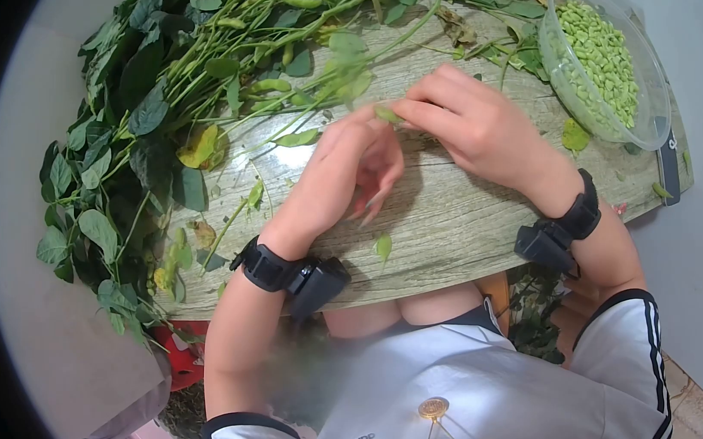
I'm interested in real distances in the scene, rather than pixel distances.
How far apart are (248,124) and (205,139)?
6.0 centimetres

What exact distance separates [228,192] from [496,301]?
59.2 centimetres

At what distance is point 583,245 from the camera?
183 mm

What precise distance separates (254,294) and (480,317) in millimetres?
419

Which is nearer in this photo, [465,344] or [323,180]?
[323,180]

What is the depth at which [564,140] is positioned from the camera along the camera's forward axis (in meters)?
0.217

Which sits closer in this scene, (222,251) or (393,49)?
(393,49)

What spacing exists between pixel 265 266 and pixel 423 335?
30.7cm

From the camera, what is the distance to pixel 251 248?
0.697 ft

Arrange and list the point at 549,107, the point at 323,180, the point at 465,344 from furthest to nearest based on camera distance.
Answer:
1. the point at 465,344
2. the point at 549,107
3. the point at 323,180

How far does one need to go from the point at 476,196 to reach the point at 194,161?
32.8 cm

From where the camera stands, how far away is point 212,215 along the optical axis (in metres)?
0.289

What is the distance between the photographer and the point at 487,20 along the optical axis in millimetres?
224

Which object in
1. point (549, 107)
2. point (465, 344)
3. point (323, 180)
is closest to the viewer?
point (323, 180)

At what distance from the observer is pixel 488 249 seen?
0.792 ft

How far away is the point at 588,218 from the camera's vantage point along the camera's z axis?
0.165m

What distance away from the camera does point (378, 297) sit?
263 mm

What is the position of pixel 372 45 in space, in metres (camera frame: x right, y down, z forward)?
(0.018, -0.194, 0.248)

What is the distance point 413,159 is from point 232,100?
21.2 centimetres

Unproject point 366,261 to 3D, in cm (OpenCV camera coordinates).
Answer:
(1.5, 4.2, 26.2)

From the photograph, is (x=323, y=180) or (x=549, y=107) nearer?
(x=323, y=180)

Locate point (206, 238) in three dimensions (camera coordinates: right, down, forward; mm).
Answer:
(-180, 25, 291)

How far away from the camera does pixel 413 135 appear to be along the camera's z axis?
245mm
